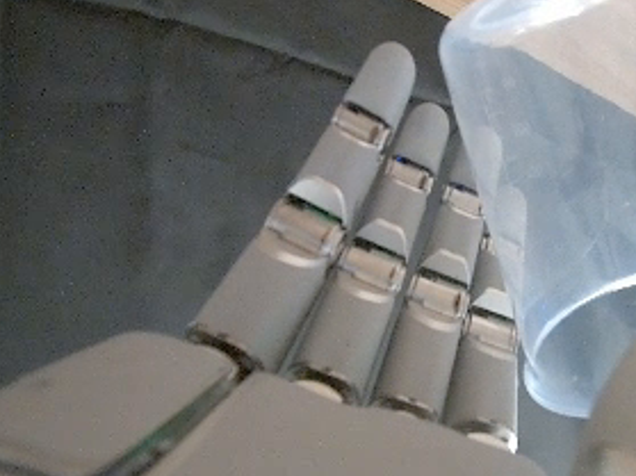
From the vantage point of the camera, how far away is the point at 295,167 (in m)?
0.51

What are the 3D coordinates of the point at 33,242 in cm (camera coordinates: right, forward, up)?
(-20.8, 47.3, -0.7)

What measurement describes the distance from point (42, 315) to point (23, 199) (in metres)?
0.09

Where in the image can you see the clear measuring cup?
[605, 174]

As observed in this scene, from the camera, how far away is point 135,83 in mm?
473

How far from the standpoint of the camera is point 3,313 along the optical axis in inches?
18.71

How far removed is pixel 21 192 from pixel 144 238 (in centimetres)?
8.3

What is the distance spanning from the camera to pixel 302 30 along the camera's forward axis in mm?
492

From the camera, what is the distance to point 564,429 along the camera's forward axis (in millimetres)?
628

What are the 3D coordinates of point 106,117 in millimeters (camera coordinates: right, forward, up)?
(-155, 472, 84)

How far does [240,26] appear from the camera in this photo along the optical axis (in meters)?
0.48

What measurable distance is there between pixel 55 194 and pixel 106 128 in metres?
0.06

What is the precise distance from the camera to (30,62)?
0.46 metres

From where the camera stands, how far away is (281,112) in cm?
49.7
